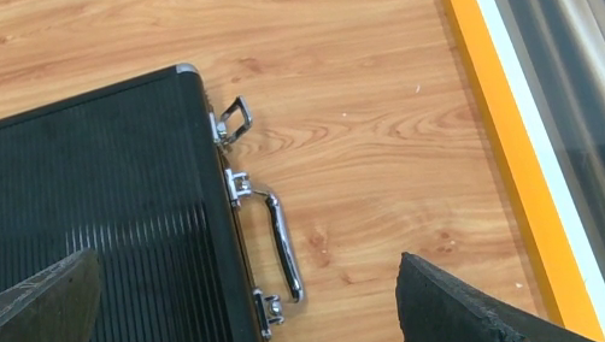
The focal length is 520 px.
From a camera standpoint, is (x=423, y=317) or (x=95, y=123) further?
(x=95, y=123)

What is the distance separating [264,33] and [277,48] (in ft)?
0.07

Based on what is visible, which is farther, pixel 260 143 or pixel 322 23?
pixel 322 23

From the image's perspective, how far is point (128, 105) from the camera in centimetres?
38.0

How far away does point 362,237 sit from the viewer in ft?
1.28

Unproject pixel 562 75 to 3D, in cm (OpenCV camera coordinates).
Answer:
(20.0, -7.4, 43.0)

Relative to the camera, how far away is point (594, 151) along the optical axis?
0.40 metres

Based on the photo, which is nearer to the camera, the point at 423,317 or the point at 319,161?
the point at 423,317

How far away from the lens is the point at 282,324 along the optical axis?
364mm

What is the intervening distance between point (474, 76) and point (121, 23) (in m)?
0.33

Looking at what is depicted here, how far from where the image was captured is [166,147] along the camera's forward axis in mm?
362

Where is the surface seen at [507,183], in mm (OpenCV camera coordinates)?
(148, 10, 395)

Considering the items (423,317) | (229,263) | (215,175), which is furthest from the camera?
(215,175)

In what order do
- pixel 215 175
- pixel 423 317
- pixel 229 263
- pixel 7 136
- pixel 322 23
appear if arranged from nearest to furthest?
pixel 423 317 < pixel 229 263 < pixel 215 175 < pixel 7 136 < pixel 322 23

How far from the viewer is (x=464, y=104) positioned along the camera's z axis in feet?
1.43

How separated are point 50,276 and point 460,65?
1.327 feet

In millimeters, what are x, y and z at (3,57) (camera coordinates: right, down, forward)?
(-301, -115, 502)

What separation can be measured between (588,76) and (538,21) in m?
0.06

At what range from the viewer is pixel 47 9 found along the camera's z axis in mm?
526

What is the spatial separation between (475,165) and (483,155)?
11 millimetres

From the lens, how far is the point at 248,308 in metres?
0.31

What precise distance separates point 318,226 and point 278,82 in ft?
0.46

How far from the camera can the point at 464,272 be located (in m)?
0.37
